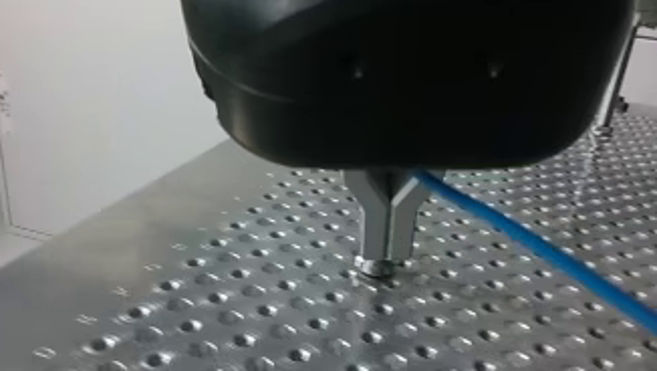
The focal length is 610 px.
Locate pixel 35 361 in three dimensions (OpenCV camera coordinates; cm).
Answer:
(-9.0, 5.4, 18.8)

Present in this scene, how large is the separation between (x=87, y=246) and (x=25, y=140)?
140.5 centimetres

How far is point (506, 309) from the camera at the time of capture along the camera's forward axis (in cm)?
24.1

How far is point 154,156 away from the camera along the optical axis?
1.404 m

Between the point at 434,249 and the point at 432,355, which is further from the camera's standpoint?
the point at 434,249

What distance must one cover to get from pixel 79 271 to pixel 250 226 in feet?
0.260

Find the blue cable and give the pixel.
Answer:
[591,287]

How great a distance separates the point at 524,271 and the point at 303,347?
119mm

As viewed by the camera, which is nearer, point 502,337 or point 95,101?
point 502,337

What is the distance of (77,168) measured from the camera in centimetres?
148.5

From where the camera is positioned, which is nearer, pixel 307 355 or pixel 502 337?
pixel 307 355

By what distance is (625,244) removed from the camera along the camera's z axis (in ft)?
1.017

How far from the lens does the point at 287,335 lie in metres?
0.215

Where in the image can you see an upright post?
(613, 91)

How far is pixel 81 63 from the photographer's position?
4.521 ft

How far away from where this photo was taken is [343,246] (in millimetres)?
279

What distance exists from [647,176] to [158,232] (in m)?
0.330

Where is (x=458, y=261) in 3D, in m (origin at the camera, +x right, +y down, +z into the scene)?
(0.059, 0.034, 0.275)

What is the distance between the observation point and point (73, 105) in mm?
1424

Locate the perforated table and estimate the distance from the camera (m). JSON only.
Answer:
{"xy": [210, 357], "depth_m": 0.197}
